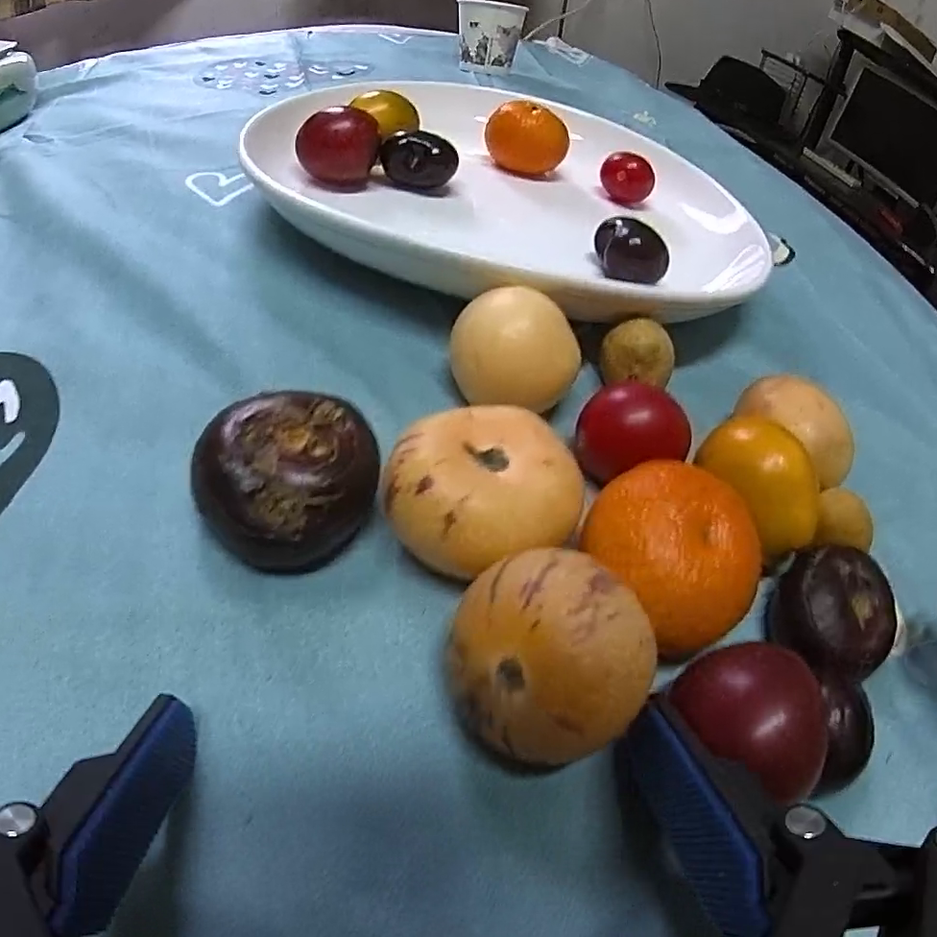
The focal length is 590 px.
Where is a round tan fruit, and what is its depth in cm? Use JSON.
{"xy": [550, 648], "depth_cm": 9.6}
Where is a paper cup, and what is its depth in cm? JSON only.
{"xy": [492, 33], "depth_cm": 41.5}
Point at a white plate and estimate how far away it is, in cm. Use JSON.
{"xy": [496, 228], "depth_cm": 23.3}
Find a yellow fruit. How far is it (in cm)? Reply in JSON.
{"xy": [801, 405], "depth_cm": 15.4}
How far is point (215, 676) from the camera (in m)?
0.12
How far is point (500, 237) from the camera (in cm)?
22.8
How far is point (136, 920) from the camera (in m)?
0.09
